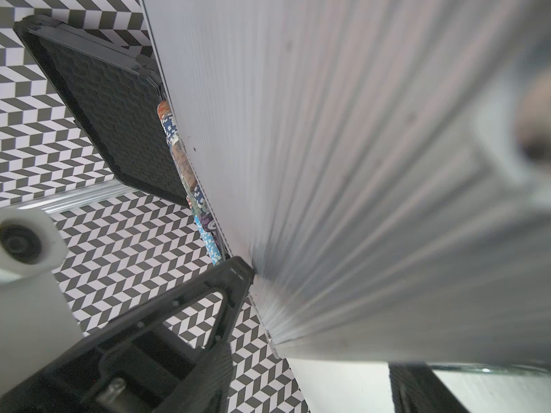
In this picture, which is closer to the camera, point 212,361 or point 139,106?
point 212,361

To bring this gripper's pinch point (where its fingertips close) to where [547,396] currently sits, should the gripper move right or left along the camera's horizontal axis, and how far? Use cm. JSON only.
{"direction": "right", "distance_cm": 8.3}

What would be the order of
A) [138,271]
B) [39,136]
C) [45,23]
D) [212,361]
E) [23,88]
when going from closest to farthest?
1. [212,361]
2. [45,23]
3. [23,88]
4. [39,136]
5. [138,271]

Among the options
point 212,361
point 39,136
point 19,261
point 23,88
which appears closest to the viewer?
point 212,361

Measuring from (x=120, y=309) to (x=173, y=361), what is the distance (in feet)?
1.983

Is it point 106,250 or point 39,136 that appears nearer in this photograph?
point 39,136

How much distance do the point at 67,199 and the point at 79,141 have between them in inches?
7.42

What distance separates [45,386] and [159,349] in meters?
0.041

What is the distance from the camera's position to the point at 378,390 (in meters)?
0.181

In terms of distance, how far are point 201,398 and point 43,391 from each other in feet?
0.249

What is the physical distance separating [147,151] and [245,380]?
55.2cm

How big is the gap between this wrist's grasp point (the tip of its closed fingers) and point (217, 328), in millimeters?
48

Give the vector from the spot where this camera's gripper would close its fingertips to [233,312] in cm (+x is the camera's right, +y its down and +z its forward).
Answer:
(-3.2, -0.1, 2.7)

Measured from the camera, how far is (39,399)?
9.3 centimetres

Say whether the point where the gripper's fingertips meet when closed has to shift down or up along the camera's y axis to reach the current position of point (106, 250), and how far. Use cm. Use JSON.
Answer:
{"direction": "down", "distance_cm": 5.9}

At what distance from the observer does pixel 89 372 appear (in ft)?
0.337

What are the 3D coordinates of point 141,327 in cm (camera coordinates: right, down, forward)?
(-6.3, 5.4, 11.3)

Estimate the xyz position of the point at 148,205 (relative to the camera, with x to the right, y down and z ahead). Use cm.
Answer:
(-38.2, 0.0, 72.8)

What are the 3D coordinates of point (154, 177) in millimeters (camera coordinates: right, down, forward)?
(-289, -65, 577)

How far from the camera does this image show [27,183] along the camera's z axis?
1.940 feet

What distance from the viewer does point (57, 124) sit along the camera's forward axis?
518mm

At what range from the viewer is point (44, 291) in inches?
4.99

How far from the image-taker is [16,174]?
558 mm

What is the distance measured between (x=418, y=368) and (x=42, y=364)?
156 mm

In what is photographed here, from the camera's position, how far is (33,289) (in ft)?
0.402

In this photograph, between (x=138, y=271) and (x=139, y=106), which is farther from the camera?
(x=138, y=271)

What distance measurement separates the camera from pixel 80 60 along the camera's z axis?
0.382 metres
